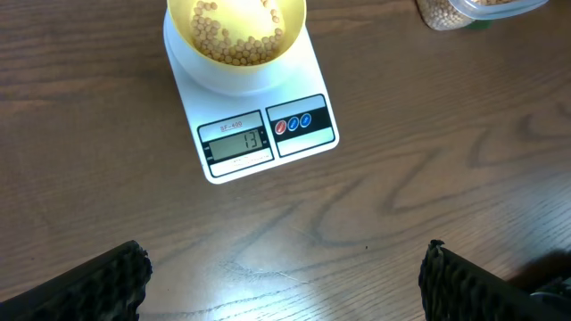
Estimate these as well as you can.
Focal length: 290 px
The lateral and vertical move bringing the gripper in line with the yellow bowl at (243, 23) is 45 mm left and 68 mm up.
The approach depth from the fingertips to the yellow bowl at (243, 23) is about 250 mm.
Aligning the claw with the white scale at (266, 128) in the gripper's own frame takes 22 mm left and 33 mm down.
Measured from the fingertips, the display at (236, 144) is 219 mm away.
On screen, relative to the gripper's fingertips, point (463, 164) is higher.
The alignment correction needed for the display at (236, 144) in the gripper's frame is 52 mm left and 45 mm down.
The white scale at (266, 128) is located 225 mm from the end effector's fingertips.
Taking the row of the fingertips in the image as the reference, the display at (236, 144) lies above it.
